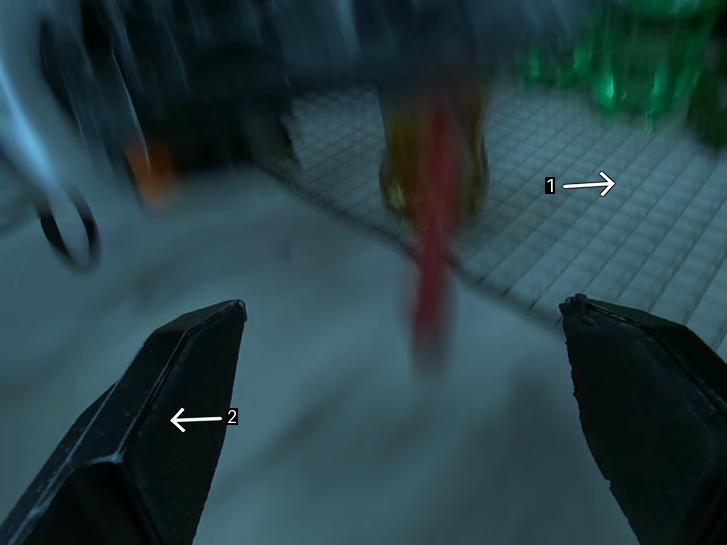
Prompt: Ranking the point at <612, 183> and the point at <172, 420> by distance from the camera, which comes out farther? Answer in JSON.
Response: {"value": "point at <612, 183>"}

